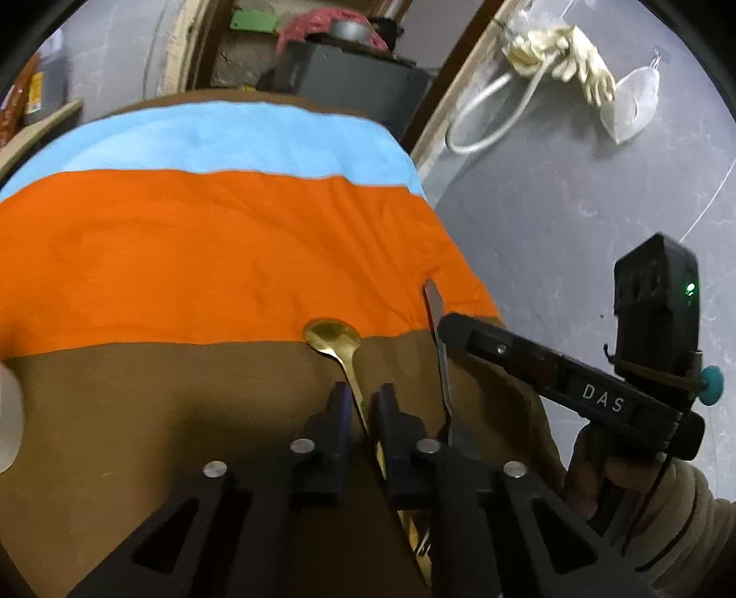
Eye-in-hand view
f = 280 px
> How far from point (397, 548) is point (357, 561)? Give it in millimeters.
18 mm
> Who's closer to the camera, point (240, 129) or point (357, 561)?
Point (357, 561)
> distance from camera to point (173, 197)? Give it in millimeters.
146 mm
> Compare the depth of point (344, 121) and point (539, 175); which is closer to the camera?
Point (344, 121)
